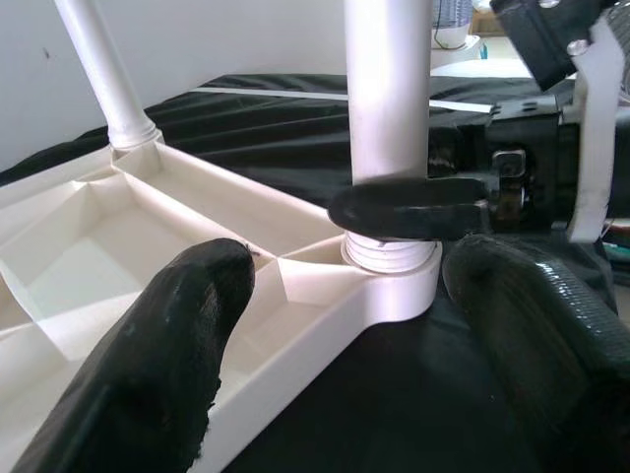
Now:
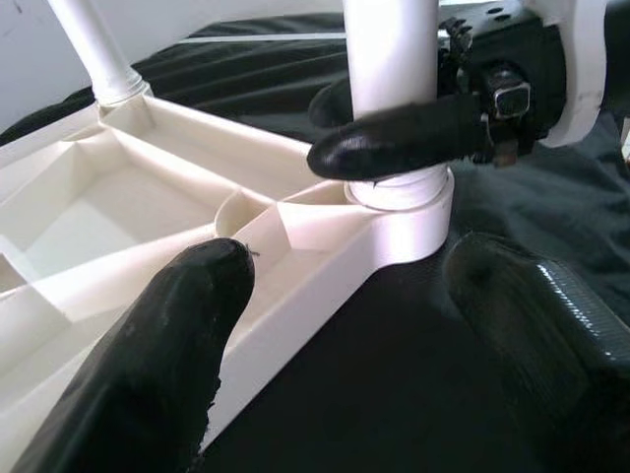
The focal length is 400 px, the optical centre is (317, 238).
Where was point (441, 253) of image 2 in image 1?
[427, 315]
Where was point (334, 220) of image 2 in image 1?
[330, 278]
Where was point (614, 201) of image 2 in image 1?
[589, 274]
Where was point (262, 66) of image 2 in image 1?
[268, 121]
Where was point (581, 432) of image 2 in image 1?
on the gripper
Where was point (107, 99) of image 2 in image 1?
[121, 143]
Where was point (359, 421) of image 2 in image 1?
out of view
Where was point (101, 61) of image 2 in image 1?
[120, 110]
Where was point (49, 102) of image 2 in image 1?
[62, 140]
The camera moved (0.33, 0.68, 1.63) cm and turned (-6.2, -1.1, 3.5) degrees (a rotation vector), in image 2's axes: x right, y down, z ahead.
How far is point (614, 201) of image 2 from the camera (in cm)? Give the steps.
Same point in image 1: (589, 274)
Lens distortion: small
Corrected for the turn = (589, 274) rotated by (6.2, 1.1, -3.5) degrees = (600, 214)
Parallax in x = 600 − 614 = -14 px
Pixels from centre = 600 − 317 = 283 px
Depth = (focal length × move right − pixels from centre × move ahead) ÷ parallax = (400 × 0.33 − 283 × 1.63) ÷ (-14) = (132 − 461.29) ÷ (-14) = -329.29 ÷ (-14) = 23.5 cm
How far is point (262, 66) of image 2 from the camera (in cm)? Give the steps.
Same point in image 1: (268, 121)
Lens distortion: small
Corrected for the turn = (268, 121) rotated by (6.2, 1.1, -3.5) degrees = (265, 76)
Parallax in y = 76 − 66 = 10 px
Pixels from centre = 76 − 238 = -162 px
Depth = (focal length × move down − pixels from centre × move ahead) ÷ parallax = (400 × 0.68 − (-162) × 1.63) ÷ 10 = (272 − (-264.06)) ÷ 10 = 536.06 ÷ 10 = 53.6 cm
